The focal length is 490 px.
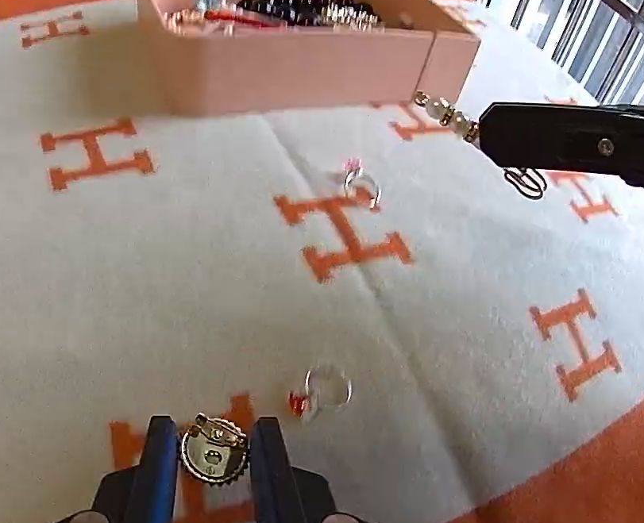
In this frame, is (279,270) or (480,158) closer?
(279,270)

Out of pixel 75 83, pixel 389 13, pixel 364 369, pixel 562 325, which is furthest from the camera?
pixel 389 13

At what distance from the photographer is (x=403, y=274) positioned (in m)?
0.196

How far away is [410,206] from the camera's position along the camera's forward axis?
0.222 meters

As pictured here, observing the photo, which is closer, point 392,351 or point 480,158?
point 392,351

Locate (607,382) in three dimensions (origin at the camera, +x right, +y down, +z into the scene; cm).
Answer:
(13.4, 4.9, 19.1)

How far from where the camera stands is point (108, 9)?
0.968 ft

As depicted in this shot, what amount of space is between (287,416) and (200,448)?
0.037 metres

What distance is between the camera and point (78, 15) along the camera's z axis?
285 millimetres

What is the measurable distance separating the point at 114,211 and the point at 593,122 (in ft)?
0.570

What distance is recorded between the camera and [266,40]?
209mm

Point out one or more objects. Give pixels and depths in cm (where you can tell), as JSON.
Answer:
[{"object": "pearls", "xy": [446, 114]}, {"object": "red stone", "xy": [319, 396], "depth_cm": 15.6}, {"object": "round gold brooch", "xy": [212, 456], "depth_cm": 11.8}]

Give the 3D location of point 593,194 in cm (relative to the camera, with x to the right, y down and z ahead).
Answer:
(17.7, -4.5, 27.7)

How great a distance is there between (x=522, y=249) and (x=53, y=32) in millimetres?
310

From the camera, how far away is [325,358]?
16.5 centimetres

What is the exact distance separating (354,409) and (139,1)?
0.850 ft

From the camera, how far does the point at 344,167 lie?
0.746 ft

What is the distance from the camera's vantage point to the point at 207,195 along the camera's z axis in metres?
0.198
